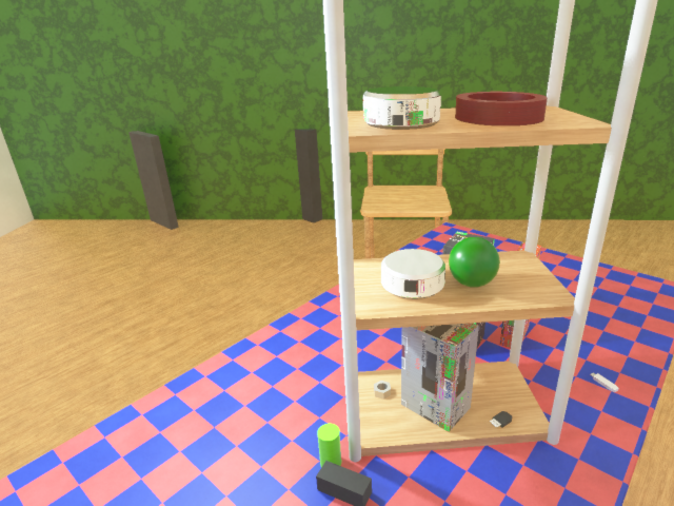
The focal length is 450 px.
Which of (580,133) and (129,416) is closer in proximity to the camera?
(580,133)

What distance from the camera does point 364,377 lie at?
2.522ft

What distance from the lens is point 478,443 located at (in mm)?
641

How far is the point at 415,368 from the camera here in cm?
65.3

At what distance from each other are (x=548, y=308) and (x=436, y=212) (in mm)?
1620

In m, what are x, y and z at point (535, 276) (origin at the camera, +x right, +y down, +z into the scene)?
(0.277, 0.033, 0.611)

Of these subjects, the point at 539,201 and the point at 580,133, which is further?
the point at 539,201

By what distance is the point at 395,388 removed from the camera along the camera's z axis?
0.741 m

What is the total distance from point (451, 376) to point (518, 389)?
0.186 m

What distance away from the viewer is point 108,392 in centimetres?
182.9

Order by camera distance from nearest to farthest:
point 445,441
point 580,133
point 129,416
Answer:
point 580,133
point 445,441
point 129,416

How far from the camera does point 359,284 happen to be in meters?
0.621

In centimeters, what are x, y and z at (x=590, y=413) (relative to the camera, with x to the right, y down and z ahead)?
(39.7, 25.2, 67.9)

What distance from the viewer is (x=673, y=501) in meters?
1.231

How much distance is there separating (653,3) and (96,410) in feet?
6.424

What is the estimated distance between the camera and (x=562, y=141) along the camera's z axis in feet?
1.488

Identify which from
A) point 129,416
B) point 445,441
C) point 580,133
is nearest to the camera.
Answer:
point 580,133

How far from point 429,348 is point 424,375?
0.169ft

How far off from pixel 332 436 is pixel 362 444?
6.3 centimetres

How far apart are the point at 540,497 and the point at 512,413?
128 millimetres

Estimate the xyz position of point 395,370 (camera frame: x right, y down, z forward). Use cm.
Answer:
(10.3, 20.4, 78.0)

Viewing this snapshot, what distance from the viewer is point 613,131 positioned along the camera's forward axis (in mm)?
446
